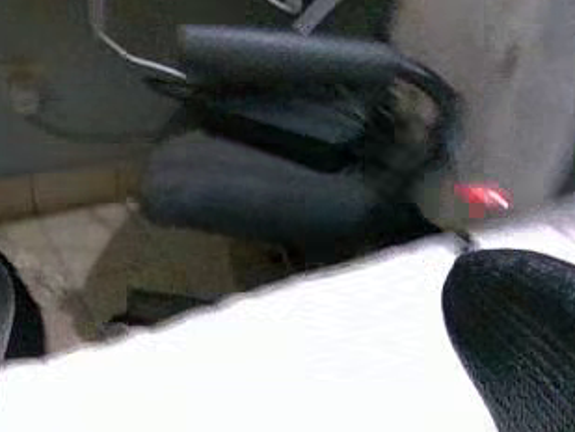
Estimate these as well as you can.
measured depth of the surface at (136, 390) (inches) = 17
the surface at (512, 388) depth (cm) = 9
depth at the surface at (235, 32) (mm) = 749
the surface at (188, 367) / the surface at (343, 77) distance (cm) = 39
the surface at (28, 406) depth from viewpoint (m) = 0.42
